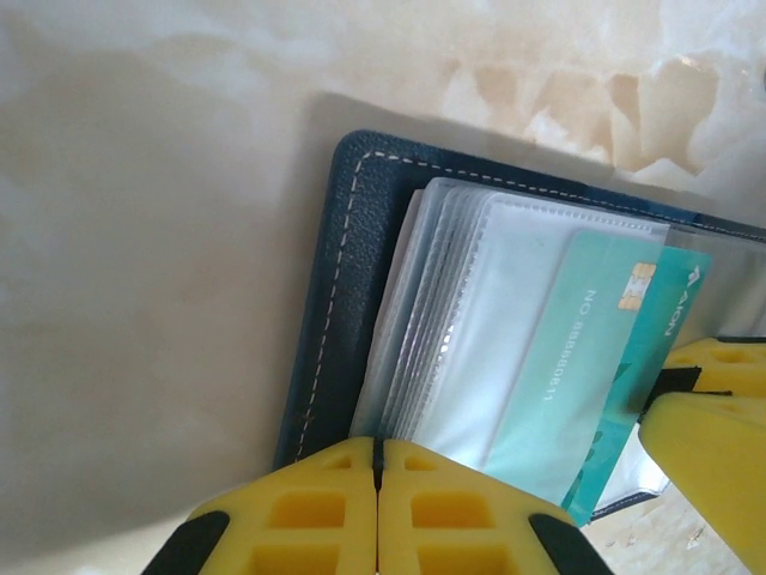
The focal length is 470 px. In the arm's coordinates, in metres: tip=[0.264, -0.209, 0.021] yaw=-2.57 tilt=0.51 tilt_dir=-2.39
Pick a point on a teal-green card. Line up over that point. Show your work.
Teal-green card: at (599, 359)
Where the gripper would land: (356, 435)
Gap right in the image: about 0.054 m
Gap up in the image: about 0.013 m
Image right, in the arm's axes = (cos(yaw), sin(yaw)) = (cos(-2.57), sin(-2.57)) = (-0.841, -0.541)
Image up, in the arm's axes = (-sin(yaw), cos(yaw)) = (0.541, -0.841)
Move = gap right * image right + gap up * image up = 0.054 * (-0.841, -0.541) + 0.013 * (0.541, -0.841) = (-0.038, -0.040) m
Target = tip + move = (0.264, -0.209) + (-0.038, -0.040) = (0.226, -0.249) m
Distance to move = sqrt((-0.038)^2 + (-0.040)^2) = 0.055 m
Lined up before the move (within 0.02 m)? 0.055 >= 0.02, so no
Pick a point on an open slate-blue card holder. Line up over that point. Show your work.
Open slate-blue card holder: at (346, 300)
Where the gripper would land: (356, 435)
Gap right in the image: about -0.006 m
Gap up in the image: about 0.036 m
Image right, in the arm's axes = (cos(yaw), sin(yaw)) = (cos(-2.57), sin(-2.57)) = (-0.841, -0.541)
Image up, in the arm's axes = (-sin(yaw), cos(yaw)) = (0.541, -0.841)
Move = gap right * image right + gap up * image up = -0.006 * (-0.841, -0.541) + 0.036 * (0.541, -0.841) = (0.025, -0.027) m
Target = tip + move = (0.264, -0.209) + (0.025, -0.027) = (0.289, -0.236) m
Distance to move = sqrt(0.025^2 + (-0.027)^2) = 0.037 m
Lined up before the move (within 0.02 m)? 0.037 >= 0.02, so no
